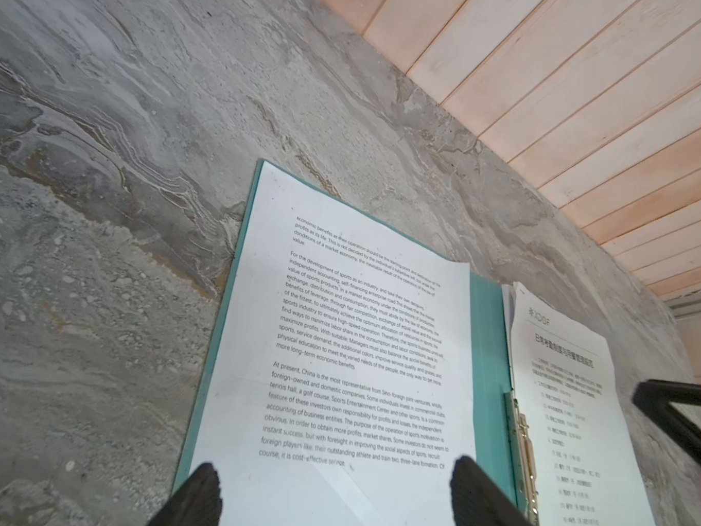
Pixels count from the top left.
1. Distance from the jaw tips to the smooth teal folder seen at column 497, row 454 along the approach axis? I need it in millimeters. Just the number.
130
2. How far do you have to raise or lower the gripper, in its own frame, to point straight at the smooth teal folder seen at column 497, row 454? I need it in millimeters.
158 down
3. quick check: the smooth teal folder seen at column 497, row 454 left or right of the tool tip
right
